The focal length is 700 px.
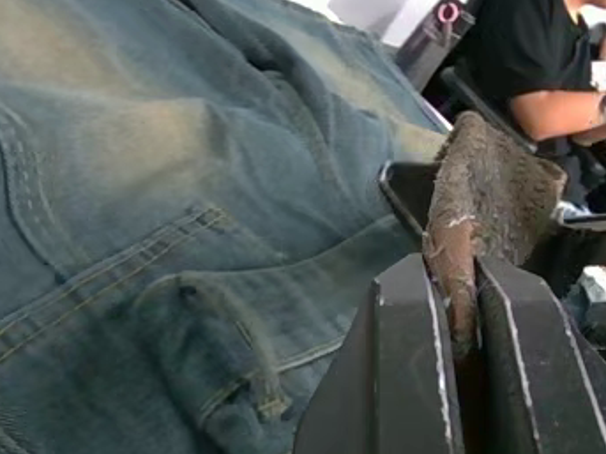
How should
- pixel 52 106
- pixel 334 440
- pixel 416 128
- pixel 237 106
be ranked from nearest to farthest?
1. pixel 334 440
2. pixel 52 106
3. pixel 237 106
4. pixel 416 128

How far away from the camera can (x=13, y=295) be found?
0.630 ft

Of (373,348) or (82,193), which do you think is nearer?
(373,348)

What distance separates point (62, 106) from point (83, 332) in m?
0.104

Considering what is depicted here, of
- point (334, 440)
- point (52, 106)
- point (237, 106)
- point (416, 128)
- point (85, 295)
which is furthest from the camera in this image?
point (416, 128)

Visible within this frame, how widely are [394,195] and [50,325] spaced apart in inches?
4.60

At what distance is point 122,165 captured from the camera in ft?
0.852

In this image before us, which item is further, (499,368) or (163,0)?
(163,0)

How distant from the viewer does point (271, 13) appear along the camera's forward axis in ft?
1.715

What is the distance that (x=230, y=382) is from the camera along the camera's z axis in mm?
202

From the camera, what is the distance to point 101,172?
24.9 cm

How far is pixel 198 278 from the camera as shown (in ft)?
0.755

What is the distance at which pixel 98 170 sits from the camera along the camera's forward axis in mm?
248

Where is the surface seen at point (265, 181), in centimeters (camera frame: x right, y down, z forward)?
(-1.6, -2.0, 31.5)

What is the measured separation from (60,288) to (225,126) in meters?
0.149

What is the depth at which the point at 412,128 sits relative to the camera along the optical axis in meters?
0.507

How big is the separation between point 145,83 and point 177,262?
116 mm

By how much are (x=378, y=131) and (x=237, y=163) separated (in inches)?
5.80

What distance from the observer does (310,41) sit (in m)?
0.537

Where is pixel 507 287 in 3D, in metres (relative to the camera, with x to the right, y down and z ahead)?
(0.024, 0.007, 0.080)

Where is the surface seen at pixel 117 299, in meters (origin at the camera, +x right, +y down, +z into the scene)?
(-0.053, 0.021, 0.209)
